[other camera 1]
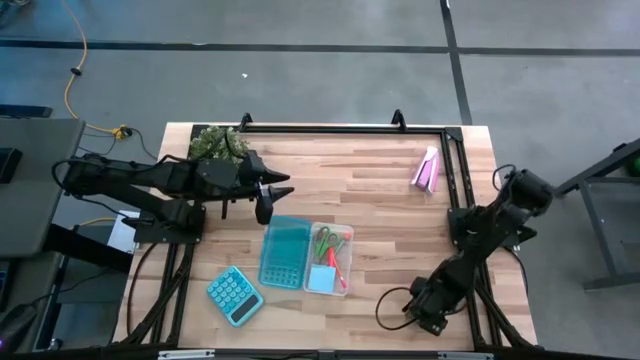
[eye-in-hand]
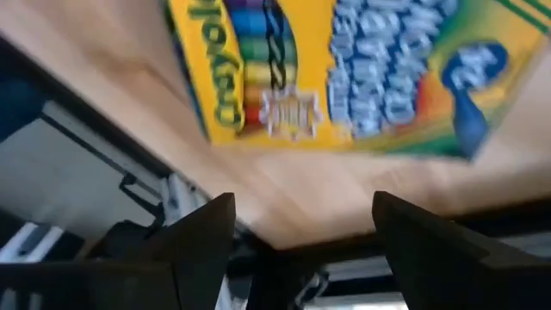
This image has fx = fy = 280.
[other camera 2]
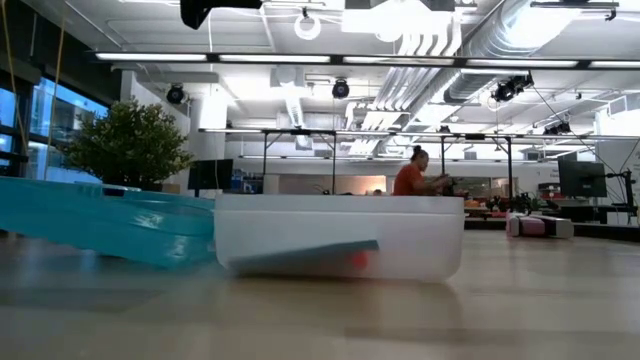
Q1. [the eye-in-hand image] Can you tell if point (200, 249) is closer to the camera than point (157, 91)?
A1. yes

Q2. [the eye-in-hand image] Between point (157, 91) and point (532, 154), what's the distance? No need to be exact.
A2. approx. 175 millimeters

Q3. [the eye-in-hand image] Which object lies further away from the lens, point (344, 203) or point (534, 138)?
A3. point (344, 203)

